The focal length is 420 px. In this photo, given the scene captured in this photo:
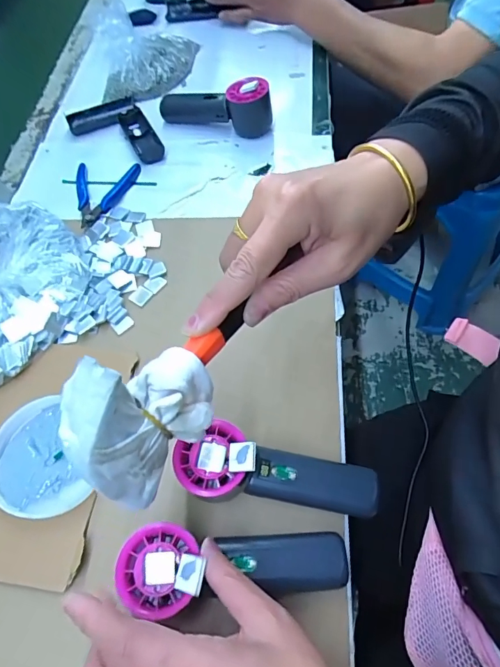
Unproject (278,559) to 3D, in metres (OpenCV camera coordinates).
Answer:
(0.020, 0.160, 0.297)

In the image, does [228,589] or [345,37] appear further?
[345,37]

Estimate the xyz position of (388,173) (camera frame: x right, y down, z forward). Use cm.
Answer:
(8.6, -9.9, 25.9)

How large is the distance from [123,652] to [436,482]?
0.28 meters

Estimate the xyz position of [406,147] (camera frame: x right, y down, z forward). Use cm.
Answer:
(9.9, -11.8, 26.6)

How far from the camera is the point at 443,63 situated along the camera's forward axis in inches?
23.05

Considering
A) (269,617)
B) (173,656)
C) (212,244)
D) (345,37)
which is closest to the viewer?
(173,656)

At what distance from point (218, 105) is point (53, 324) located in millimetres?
365

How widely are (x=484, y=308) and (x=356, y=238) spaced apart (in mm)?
1200

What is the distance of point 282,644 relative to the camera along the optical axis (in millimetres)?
229

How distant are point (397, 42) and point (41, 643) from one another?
782 mm

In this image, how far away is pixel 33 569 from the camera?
0.33 meters

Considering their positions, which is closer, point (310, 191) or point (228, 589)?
point (310, 191)

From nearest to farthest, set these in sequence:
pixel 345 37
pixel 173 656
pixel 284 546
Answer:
pixel 173 656
pixel 284 546
pixel 345 37

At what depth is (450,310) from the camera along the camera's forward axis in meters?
1.16

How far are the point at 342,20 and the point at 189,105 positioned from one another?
0.879 ft

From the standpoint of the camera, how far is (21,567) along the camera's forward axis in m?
0.34

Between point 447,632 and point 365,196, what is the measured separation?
0.34m

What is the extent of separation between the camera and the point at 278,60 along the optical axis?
0.67 meters

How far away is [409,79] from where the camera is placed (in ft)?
2.03

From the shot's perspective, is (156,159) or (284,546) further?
(156,159)

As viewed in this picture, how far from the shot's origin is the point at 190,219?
0.51 meters

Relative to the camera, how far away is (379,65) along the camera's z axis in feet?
2.03
